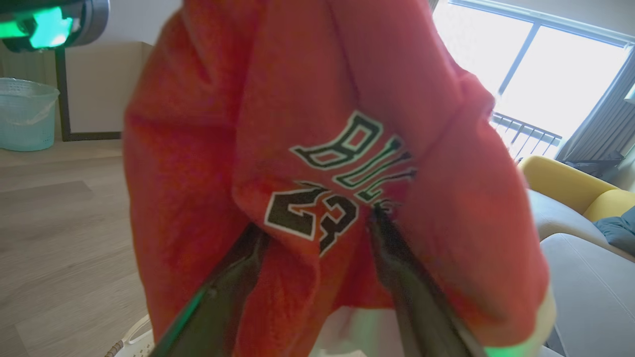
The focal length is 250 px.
(1) The surface at (132, 298) — depth, in cm? No need to be exact. Say it as you would aloud.
Solution: Fifty-nine centimetres
(2) is the surface at (531, 106) behind the surface at (584, 230) depth-wise
Solution: Yes
(3) Camera-to-surface at (465, 52) range, in cm? No need to be exact. Say it as you would aloud.
Solution: Three hundred one centimetres
(4) Depth of the surface at (508, 49) from the viewer, in cm? No need to be exact. Say it as you would aloud.
Solution: Two hundred eighty-one centimetres
